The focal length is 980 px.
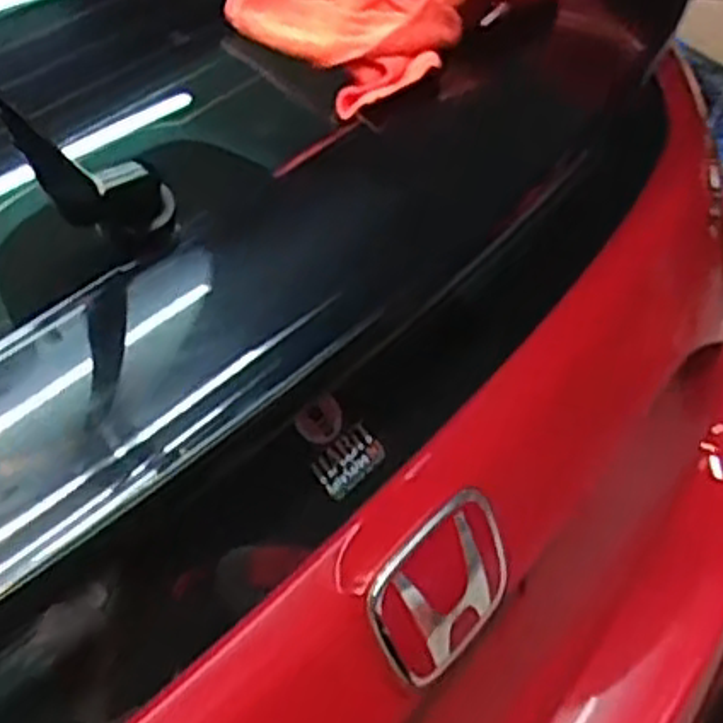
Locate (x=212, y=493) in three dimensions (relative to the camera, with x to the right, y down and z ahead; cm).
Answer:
(-11.0, 9.7, 71.8)

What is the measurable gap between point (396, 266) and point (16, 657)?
0.411m

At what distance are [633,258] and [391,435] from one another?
0.434 m

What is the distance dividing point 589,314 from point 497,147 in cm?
45.5

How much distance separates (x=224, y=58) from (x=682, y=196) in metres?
0.538

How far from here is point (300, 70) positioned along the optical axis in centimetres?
63.0

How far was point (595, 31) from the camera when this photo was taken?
31.43 inches

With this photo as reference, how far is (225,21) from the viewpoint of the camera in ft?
2.149

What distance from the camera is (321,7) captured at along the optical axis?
0.670 meters

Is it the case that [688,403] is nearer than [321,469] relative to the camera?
No

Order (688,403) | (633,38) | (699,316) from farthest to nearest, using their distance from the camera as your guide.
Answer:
1. (699,316)
2. (688,403)
3. (633,38)

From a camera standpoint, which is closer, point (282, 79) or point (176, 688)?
point (176, 688)

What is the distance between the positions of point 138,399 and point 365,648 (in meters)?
0.243

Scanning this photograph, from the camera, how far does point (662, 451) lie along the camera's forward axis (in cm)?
95.1

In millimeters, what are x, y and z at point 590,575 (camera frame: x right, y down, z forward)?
(221, 207, 963)

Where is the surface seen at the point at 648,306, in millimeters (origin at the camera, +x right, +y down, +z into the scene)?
(337, -65, 1166)

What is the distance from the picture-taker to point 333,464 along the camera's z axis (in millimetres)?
538

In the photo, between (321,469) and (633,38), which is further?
(633,38)

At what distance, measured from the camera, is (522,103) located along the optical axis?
26.26 inches

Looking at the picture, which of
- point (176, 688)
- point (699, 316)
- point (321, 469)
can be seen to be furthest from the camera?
point (699, 316)

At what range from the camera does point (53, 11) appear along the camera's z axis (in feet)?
1.985

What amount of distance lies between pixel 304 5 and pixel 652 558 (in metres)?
0.616

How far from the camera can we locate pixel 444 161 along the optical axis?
670 millimetres
